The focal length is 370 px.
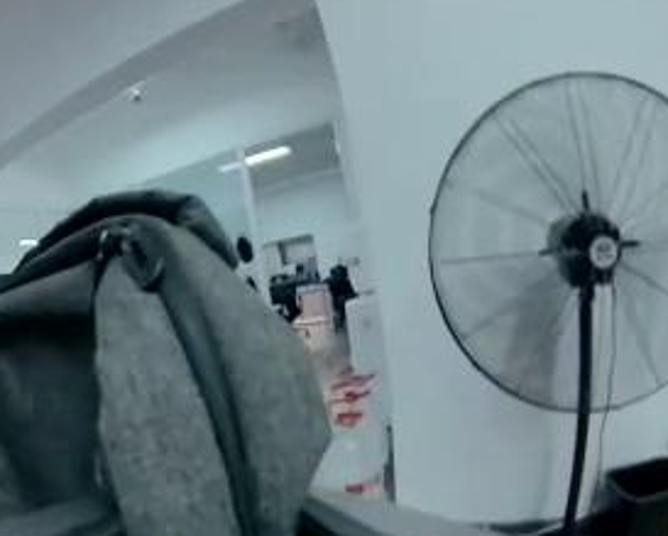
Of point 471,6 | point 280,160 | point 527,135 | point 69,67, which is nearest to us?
point 527,135

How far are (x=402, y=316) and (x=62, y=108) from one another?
1.943 m

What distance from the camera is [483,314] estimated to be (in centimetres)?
102.4

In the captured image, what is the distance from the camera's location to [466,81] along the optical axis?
1.208 metres

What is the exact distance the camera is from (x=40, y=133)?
1666 millimetres

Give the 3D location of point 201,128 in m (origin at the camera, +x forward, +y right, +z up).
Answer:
(3.472, -1.271, 1.443)

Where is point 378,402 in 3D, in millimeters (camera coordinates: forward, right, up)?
(1759, 230, -643)

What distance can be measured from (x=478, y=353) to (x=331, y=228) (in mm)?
5836

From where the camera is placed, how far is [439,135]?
48.73 inches

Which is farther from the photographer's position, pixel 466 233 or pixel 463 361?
pixel 463 361

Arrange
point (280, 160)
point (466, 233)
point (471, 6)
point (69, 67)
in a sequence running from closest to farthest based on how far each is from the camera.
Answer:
1. point (466, 233)
2. point (471, 6)
3. point (69, 67)
4. point (280, 160)

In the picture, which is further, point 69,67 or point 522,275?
point 69,67

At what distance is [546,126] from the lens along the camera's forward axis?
85.0cm

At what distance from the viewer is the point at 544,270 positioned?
3.111ft

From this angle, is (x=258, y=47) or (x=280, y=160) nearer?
(x=258, y=47)

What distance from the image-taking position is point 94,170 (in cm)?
374.3

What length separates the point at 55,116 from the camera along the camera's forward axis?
1.567 metres

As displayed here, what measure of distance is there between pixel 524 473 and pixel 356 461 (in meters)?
0.636

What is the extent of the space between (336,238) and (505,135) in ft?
19.278

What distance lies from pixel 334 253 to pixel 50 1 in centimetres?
570.6

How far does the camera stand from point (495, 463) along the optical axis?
124.0 cm

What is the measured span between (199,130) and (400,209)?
294.8 cm

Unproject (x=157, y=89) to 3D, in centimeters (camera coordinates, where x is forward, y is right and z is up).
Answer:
(345.7, -177.1, 196.8)
